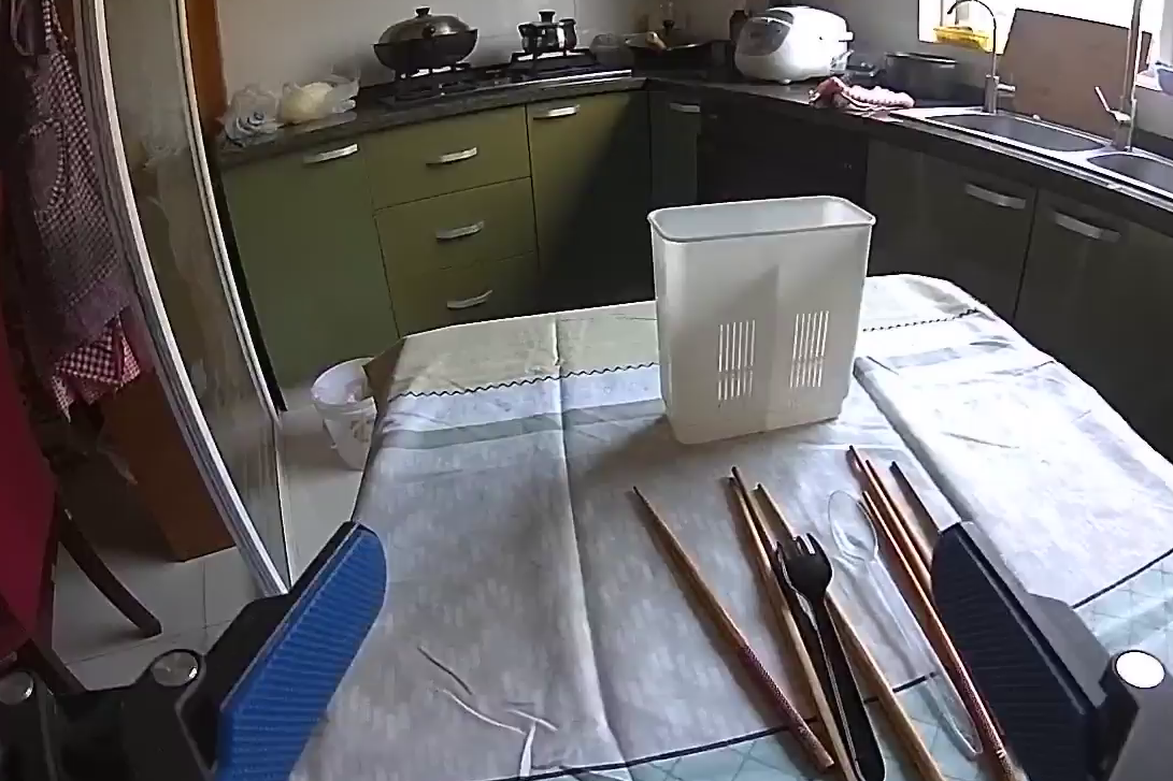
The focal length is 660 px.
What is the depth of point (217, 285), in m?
1.295
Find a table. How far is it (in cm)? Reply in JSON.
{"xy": [490, 503], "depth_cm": 41.9}
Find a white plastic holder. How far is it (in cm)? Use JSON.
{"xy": [763, 319], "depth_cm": 42.8}
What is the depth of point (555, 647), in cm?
32.0
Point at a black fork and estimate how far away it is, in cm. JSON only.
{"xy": [819, 642], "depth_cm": 31.4}
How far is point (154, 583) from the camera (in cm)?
112.4
